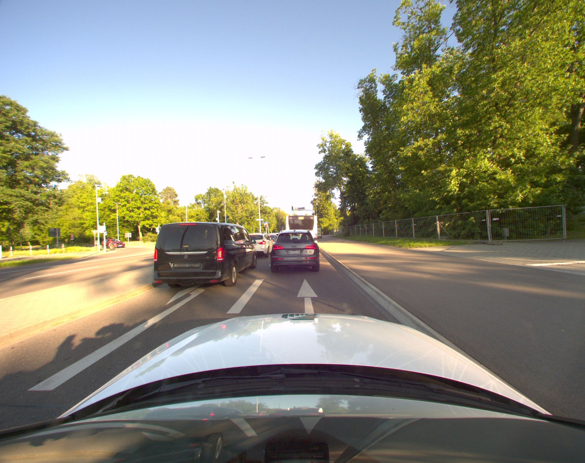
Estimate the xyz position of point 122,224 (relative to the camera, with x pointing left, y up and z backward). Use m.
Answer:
(54.20, 1.63, -68.00)

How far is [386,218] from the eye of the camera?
28170 millimetres

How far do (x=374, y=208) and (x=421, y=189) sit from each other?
1219 centimetres

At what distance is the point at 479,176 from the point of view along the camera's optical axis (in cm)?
1587

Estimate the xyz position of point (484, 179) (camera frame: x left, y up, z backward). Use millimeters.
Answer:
(-13690, 3673, -15997)

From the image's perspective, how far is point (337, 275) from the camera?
7.57 m

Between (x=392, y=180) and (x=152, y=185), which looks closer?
(x=392, y=180)

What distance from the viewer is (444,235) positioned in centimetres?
1604

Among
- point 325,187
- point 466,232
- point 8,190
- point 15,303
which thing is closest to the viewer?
point 15,303

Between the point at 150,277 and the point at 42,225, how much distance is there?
108 feet

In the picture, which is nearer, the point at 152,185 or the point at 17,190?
the point at 17,190

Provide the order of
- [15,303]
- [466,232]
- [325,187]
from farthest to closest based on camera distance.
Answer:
1. [325,187]
2. [466,232]
3. [15,303]

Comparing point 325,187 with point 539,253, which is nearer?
point 539,253

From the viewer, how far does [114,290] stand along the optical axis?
222 inches

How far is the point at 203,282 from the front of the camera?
5458mm

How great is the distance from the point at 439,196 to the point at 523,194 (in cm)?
480

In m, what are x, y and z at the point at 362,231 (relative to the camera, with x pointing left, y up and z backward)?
(-12.06, -0.21, -40.21)

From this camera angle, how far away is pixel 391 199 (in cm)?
2679

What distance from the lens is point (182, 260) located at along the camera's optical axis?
539 centimetres

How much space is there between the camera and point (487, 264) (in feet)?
23.1

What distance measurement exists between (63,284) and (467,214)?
72.8ft

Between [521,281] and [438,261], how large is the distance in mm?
3457

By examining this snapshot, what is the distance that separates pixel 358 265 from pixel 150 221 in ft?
253
